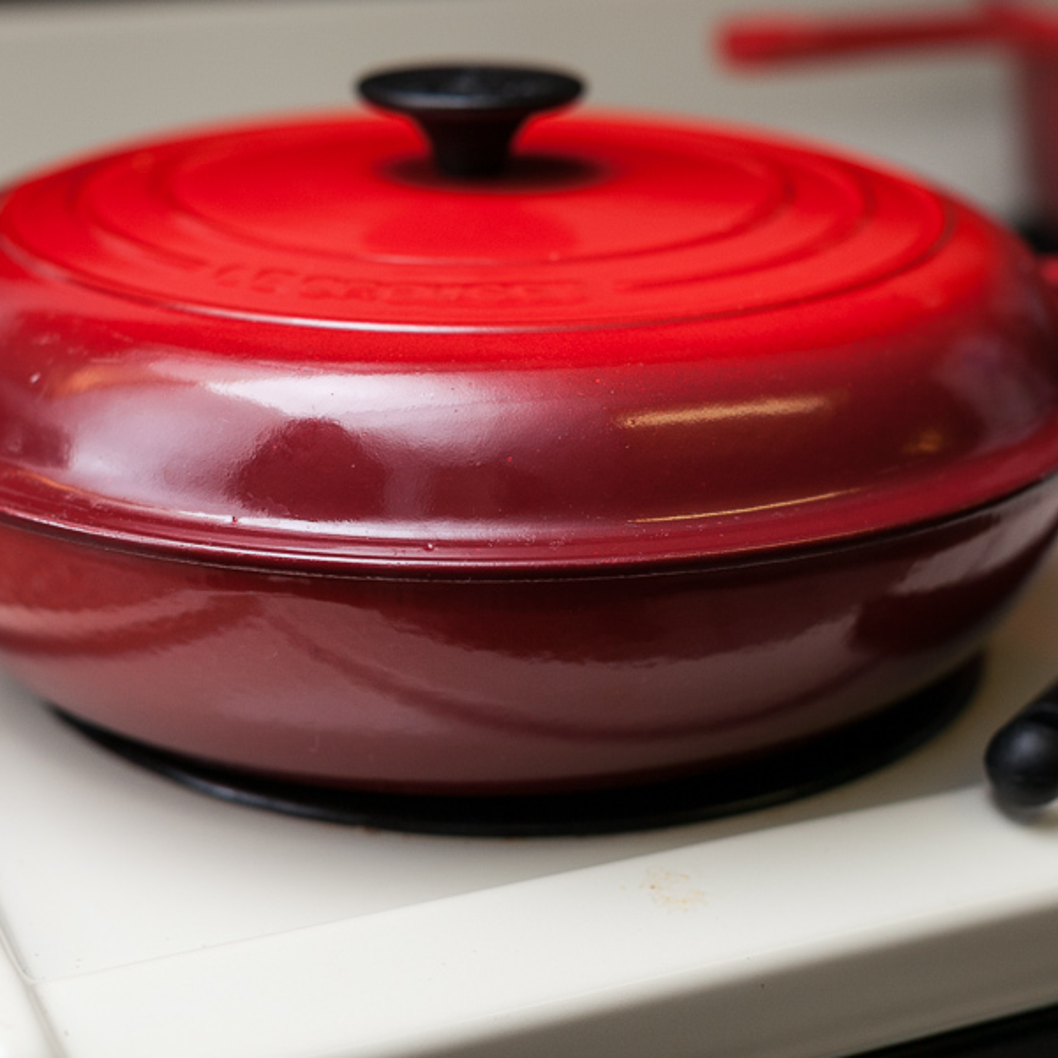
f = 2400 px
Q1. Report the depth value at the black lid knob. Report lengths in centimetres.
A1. The camera is 57.7 cm from the black lid knob.

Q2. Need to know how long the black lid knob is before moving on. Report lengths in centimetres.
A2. About 5.4 cm.

